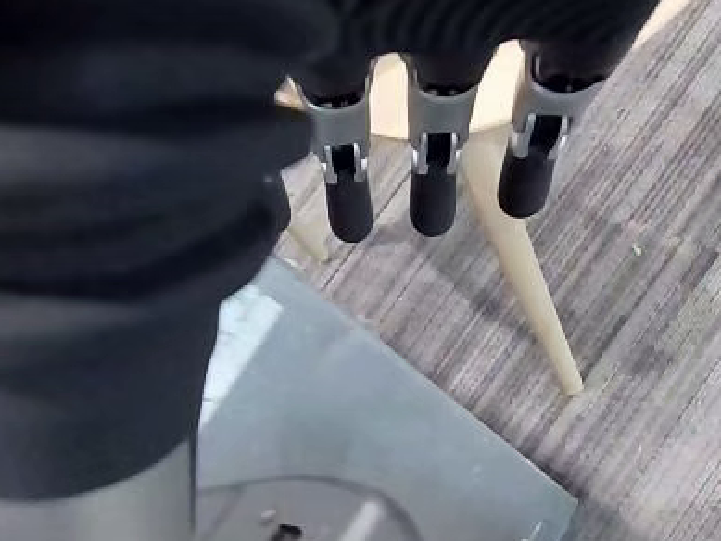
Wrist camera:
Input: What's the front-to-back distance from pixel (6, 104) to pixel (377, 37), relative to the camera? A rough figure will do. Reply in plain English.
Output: 4 centimetres behind.
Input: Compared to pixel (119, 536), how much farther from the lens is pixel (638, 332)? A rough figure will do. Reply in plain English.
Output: It's 57 centimetres deeper.
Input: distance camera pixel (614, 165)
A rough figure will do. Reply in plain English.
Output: That's 75 centimetres.
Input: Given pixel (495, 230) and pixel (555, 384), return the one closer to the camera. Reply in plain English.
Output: Pixel (495, 230) is nearer the lens.
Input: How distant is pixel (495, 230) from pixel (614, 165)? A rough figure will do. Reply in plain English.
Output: ~40 centimetres
